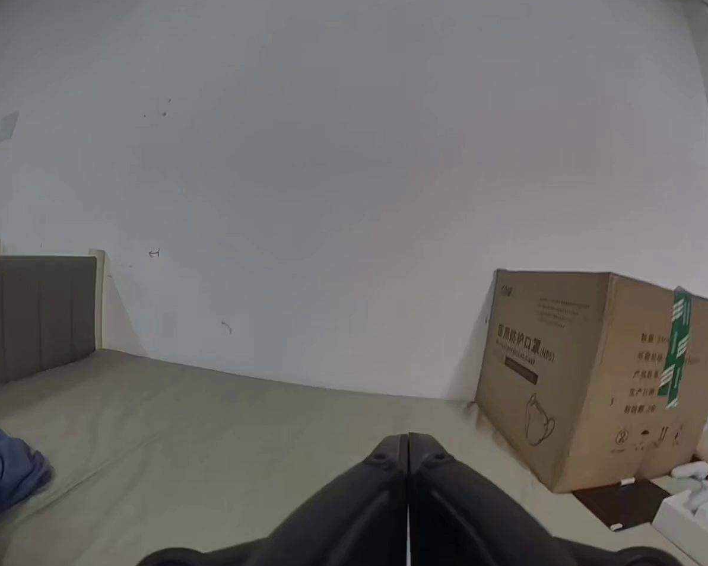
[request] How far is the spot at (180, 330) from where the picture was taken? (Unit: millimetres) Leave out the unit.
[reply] 1157
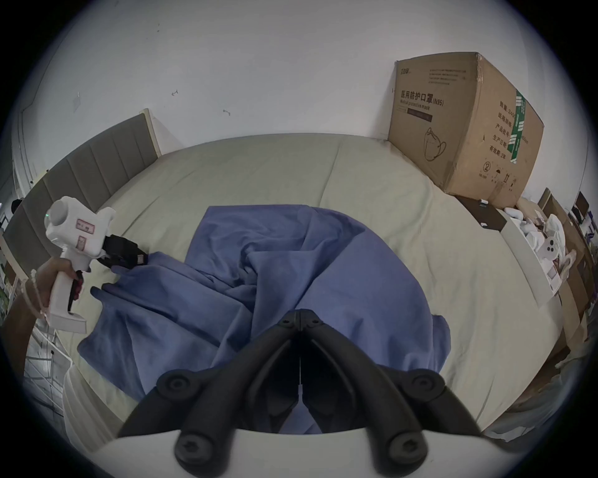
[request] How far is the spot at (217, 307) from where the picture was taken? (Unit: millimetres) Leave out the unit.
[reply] 195
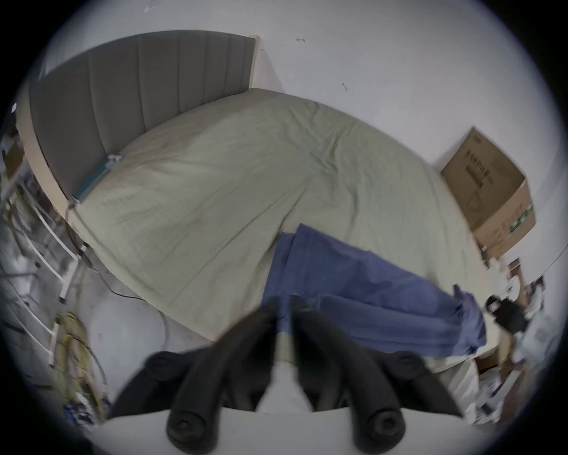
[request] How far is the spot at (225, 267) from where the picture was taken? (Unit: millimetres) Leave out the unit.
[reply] 204
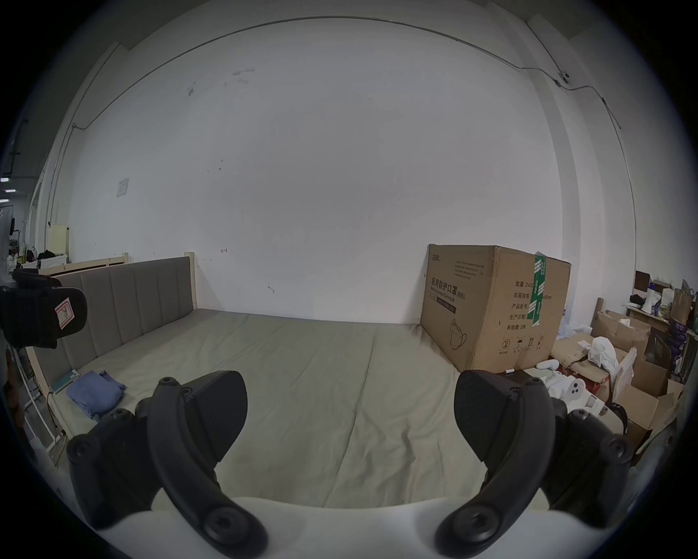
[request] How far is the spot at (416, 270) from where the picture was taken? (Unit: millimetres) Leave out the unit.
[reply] 1198
